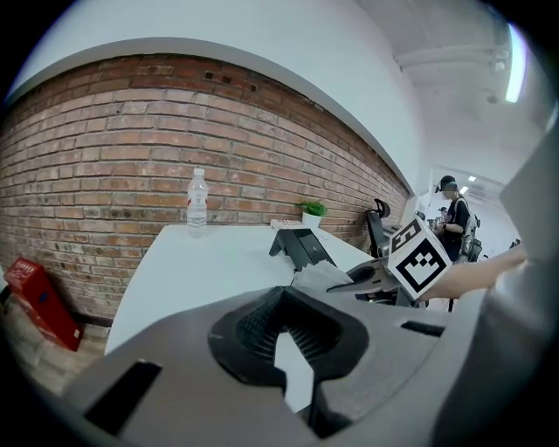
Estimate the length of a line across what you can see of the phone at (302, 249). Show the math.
Physical size ≈ 16.0 cm
Opposite edges: (270, 249), (325, 249)
Size in pixels = 325 - 270 = 55 px
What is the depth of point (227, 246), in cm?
40.8
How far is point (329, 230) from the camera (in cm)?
95.2
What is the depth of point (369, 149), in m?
0.914
